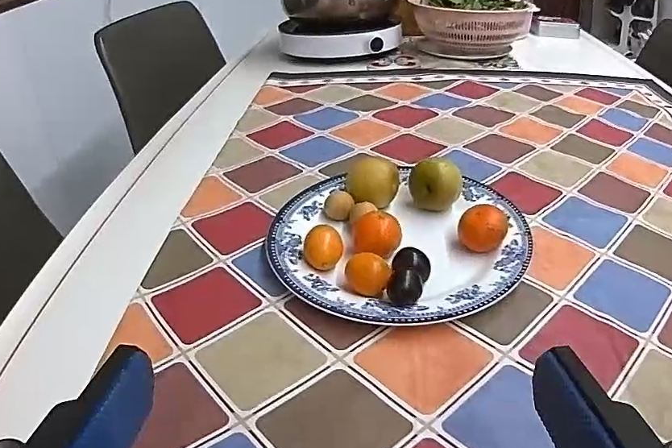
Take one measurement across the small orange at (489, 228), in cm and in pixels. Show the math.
Physical span: about 4.1 cm
Opposite edges: (458, 228), (508, 228)
Span in the image = 508 - 458 = 50 px
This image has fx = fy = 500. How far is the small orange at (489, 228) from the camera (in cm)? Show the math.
Distance = focal length * physical span / span in the image = 500 * 4.1 / 50 = 41.0 cm
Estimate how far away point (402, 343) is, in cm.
32.4
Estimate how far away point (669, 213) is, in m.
0.431
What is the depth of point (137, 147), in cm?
88.6
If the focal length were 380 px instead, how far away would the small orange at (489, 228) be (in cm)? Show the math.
Distance = focal length * physical span / span in the image = 380 * 4.1 / 50 = 31.2 cm
